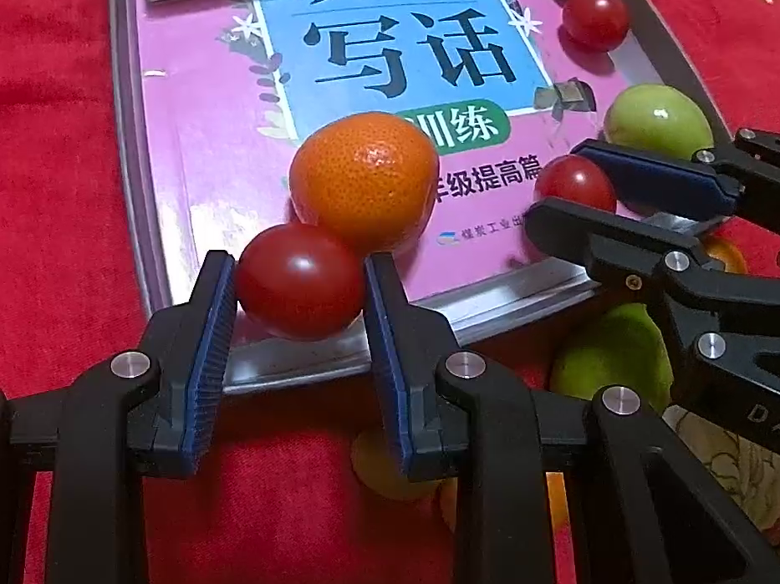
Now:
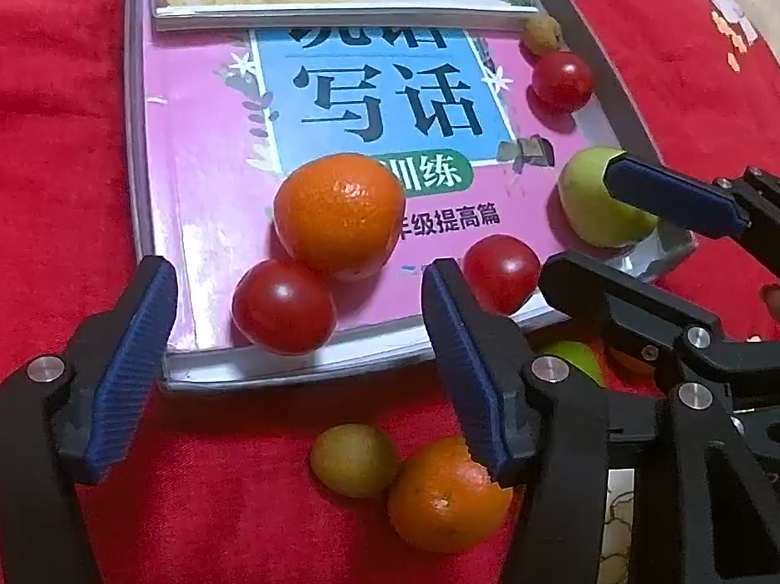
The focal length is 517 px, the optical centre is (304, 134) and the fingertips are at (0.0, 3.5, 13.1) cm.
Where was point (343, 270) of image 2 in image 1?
[373, 244]
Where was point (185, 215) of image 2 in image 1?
[193, 197]
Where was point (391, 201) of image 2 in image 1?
[421, 163]
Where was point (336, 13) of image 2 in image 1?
out of view
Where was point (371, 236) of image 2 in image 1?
[401, 204]
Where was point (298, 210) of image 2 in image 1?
[317, 182]
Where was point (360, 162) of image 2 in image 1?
[384, 122]
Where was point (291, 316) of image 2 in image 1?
[312, 301]
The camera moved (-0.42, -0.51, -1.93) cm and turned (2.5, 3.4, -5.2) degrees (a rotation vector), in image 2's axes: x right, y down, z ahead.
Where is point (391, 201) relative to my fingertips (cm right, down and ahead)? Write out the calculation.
Same point in image 1: (421, 163)
Lens distortion: small
Corrected for the turn = (421, 163) rotated by (-2.5, -3.4, 5.2) degrees = (385, 194)
Parallax in y = 194 − 201 = -7 px, too small to triangulate
Depth by eye ≈ 15.2 cm
Right of the camera = (x − centre x) × depth / focal length = (391 − 304) × 15.2 / 517 = 2.6 cm
Down from the camera = (y − centre y) × depth / focal length = (201 − 134) × 15.2 / 517 = 2.0 cm
From the fingertips = (right, down, depth) − fingertips = (2.6, 2.0, 15.2) − (0.0, 3.5, 13.1) = (2.6, -1.5, 2.1) cm
Would the fingertips close on that exact spot? no
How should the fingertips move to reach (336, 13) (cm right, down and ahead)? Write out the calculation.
Same point in image 1: out of view, so can't triangulate
Depth by eye ≈ 22.7 cm
Right of the camera = (x − centre x) × depth / focal length = (336 − 304) × 22.7 / 517 = 1.4 cm
Down from the camera = (y − centre y) × depth / focal length = (13 − 134) × 22.7 / 517 = -5.3 cm
From the fingertips = (right, down, depth) − fingertips = (1.4, -5.3, 22.7) − (0.0, 3.5, 13.1) = (1.4, -8.8, 9.6) cm
Would the fingertips close on that exact spot? no
